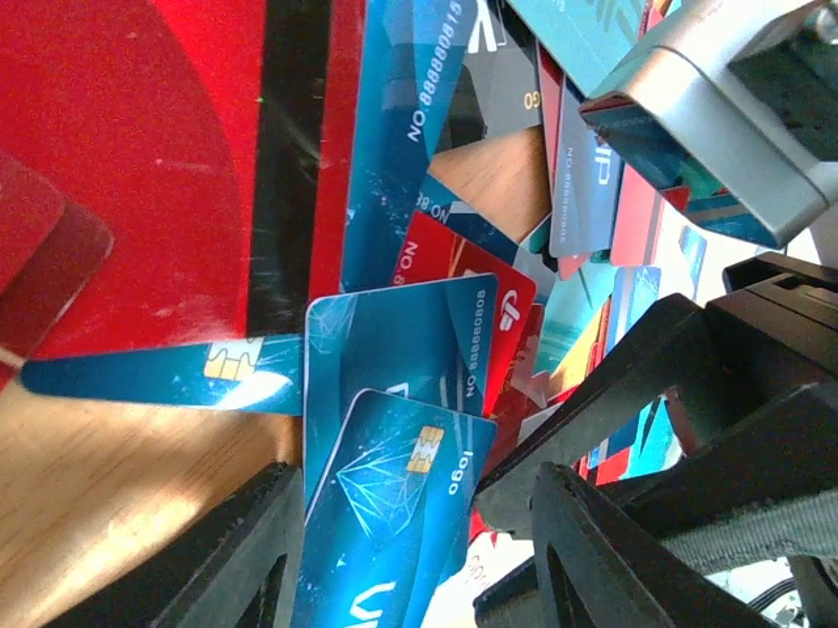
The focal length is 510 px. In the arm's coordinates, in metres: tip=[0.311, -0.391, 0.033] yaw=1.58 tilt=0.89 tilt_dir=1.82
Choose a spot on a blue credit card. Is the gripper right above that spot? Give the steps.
Blue credit card: at (414, 340)
Spot straight below the gripper: (366, 464)
Offset right in the image ≈ 0.013 m
Offset up in the image ≈ 0.023 m
Image right, in the arm's axes = (cos(yaw), sin(yaw)) = (cos(1.58), sin(1.58)) = (-0.009, 1.000)
Image up, in the arm's axes = (-sin(yaw), cos(yaw)) = (-1.000, -0.009)
Move = offset right · image right + offset up · image up = 0.013 · (-0.009, 1.000) + 0.023 · (-1.000, -0.009) = (-0.023, 0.013) m
Target = tip + move = (0.311, -0.391) + (-0.023, 0.013) = (0.288, -0.378) m
Distance to move = √((-0.023)² + 0.013²) = 0.026 m
Lined up (within 0.02 m)? 0.026 ≥ 0.02, so no
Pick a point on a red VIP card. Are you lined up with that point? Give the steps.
Red VIP card: at (435, 254)
Spot straight below the gripper: (366, 464)
Offset right in the image ≈ 0.020 m
Offset up in the image ≈ 0.040 m
Image right, in the arm's axes = (cos(yaw), sin(yaw)) = (cos(1.58), sin(1.58)) = (-0.009, 1.000)
Image up, in the arm's axes = (-sin(yaw), cos(yaw)) = (-1.000, -0.009)
Move = offset right · image right + offset up · image up = 0.020 · (-0.009, 1.000) + 0.040 · (-1.000, -0.009) = (-0.040, 0.020) m
Target = tip + move = (0.311, -0.391) + (-0.040, 0.020) = (0.271, -0.371) m
Distance to move = √((-0.040)² + 0.020²) = 0.045 m
Lined up (within 0.02 m)? 0.045 ≥ 0.02, so no
